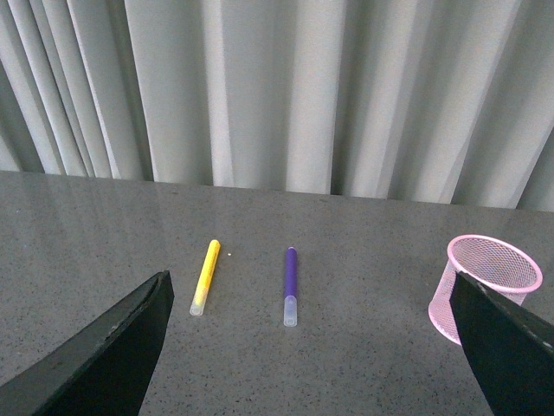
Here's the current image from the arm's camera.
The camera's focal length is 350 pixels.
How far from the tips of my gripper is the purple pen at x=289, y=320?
roughly 12.5 in
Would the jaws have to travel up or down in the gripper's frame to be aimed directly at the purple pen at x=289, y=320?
down
